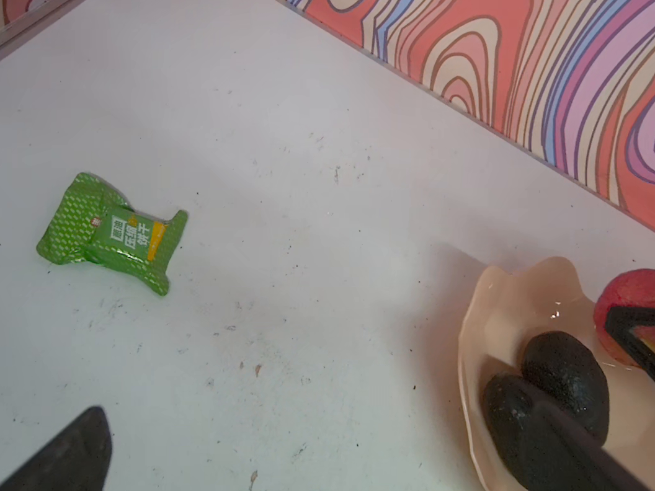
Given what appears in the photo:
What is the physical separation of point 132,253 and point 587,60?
1.861 feet

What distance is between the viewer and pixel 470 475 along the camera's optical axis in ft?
1.145

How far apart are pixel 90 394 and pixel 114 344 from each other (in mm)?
31

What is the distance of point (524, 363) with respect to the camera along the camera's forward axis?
38.5 centimetres

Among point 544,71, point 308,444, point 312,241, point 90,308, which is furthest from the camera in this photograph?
point 544,71

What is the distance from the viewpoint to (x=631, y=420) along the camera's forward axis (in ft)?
1.346

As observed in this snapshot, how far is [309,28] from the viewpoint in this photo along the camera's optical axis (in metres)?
0.526

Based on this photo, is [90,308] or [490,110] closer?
[90,308]

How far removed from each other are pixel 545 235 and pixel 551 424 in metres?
0.492

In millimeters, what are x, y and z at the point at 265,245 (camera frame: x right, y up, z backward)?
(-55, 1, -364)

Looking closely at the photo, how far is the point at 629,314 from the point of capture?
0.912ft

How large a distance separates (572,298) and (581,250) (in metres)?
0.160

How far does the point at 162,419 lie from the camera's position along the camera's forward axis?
28.0 cm

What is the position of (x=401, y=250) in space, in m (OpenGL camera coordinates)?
(0.073, -0.002, -0.423)

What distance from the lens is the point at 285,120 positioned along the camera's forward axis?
0.437 metres

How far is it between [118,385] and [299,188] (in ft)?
0.713

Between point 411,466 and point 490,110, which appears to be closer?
point 411,466

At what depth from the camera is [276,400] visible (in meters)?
0.314

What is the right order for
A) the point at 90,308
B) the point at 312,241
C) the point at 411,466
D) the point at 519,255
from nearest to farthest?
the point at 90,308 → the point at 411,466 → the point at 312,241 → the point at 519,255

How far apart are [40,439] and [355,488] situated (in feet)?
0.665

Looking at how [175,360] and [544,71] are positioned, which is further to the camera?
[544,71]

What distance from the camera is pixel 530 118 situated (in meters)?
0.595

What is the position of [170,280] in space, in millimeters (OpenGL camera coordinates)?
(-120, -24, -318)
